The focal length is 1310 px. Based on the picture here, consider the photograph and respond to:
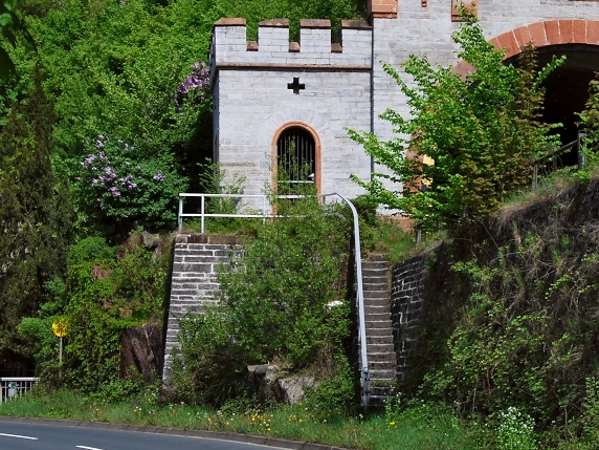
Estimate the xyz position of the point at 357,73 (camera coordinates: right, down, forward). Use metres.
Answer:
(1.39, -3.61, 31.11)

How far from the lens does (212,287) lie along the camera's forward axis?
30.7 m

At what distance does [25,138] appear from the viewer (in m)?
43.7

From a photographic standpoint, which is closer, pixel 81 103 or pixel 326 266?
pixel 326 266

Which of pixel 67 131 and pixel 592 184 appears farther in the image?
pixel 67 131

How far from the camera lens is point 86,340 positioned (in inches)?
1385

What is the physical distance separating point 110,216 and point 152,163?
2014mm

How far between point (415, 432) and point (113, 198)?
19.3m

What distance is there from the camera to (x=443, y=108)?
2183 cm

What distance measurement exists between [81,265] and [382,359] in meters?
13.2

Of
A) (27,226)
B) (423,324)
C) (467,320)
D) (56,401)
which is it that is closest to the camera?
(467,320)

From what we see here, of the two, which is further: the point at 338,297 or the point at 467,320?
the point at 338,297

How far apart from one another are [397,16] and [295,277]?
7.15 metres

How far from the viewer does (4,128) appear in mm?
44655

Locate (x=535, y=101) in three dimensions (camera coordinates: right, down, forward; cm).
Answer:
(388, -203, 2129)

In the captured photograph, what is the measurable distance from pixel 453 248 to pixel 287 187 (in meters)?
9.52

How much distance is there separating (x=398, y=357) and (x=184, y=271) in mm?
7100

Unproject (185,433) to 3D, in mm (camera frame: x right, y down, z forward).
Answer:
(-2271, 4175, 26498)

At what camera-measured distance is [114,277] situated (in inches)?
1395

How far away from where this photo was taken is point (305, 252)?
2808cm

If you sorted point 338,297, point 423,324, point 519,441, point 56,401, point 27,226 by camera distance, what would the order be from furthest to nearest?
1. point 27,226
2. point 56,401
3. point 338,297
4. point 423,324
5. point 519,441

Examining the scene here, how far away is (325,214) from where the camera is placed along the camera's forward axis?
1132 inches

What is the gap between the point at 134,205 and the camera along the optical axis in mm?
37030
